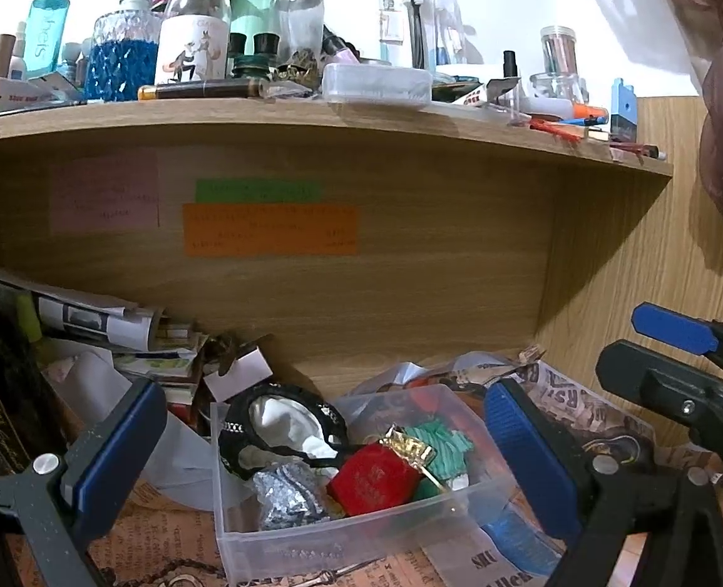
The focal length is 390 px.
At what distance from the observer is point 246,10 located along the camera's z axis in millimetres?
278

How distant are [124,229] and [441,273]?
15.85 inches

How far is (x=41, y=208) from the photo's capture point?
1.074 feet

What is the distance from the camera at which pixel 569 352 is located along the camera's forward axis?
0.514m

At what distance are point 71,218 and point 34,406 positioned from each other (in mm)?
240

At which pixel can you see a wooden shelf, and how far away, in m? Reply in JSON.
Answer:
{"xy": [262, 119], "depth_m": 0.197}

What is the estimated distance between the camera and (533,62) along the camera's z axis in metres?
0.464

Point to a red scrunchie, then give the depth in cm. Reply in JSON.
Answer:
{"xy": [370, 479], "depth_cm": 29.6}

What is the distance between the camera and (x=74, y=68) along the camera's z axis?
0.250 meters

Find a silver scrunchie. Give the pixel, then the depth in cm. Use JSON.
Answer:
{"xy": [286, 498], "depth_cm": 27.2}

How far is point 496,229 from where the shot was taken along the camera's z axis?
0.515 metres

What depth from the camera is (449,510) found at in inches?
10.42

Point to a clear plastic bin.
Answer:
[327, 548]

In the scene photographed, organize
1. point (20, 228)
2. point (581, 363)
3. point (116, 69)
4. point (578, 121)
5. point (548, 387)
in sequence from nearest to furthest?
point (116, 69) < point (578, 121) < point (20, 228) < point (581, 363) < point (548, 387)

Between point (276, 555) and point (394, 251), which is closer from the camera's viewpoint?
point (276, 555)

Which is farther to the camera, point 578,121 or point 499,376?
point 499,376

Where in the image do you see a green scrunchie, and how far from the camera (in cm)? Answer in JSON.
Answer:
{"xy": [442, 442], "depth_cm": 31.6}

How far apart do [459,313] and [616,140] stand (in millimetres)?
318

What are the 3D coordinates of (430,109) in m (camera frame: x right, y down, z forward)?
(0.048, -0.119, 0.229)

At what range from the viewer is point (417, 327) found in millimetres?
526

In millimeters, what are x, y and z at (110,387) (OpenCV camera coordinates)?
(-222, 88, 285)

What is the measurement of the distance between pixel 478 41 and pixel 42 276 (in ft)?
2.152
